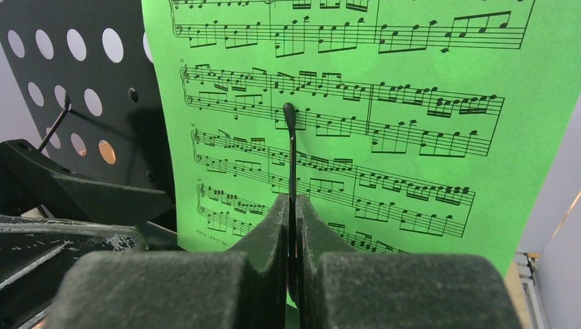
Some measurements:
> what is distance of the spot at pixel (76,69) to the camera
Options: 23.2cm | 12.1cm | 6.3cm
23.2cm
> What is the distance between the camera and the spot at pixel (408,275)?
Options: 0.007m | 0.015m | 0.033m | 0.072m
0.033m
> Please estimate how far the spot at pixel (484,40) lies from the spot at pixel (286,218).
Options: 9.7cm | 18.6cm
9.7cm
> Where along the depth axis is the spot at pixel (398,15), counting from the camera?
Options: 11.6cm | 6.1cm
11.6cm
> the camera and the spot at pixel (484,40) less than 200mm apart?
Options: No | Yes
Yes
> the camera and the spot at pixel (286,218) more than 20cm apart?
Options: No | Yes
No
